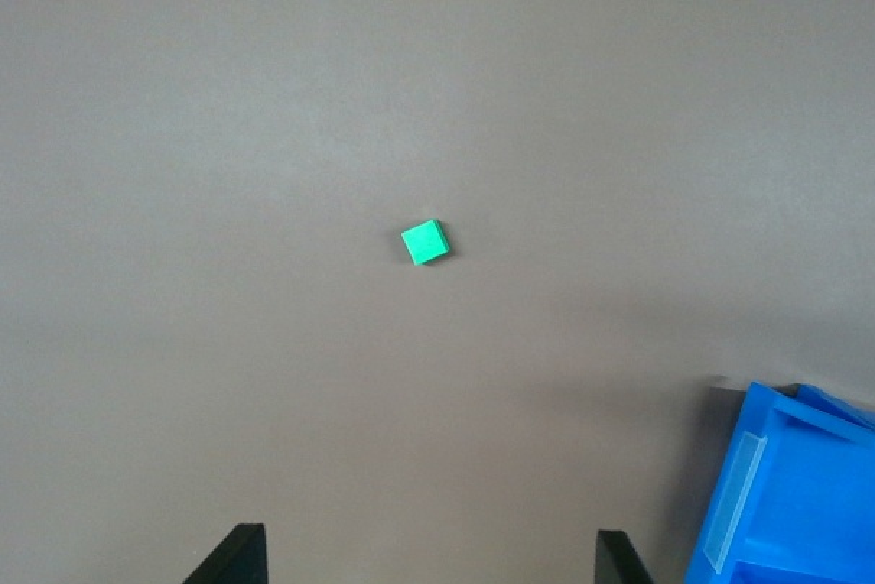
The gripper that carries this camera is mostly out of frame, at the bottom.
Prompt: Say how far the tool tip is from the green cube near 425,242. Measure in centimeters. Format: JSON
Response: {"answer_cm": 42.3}

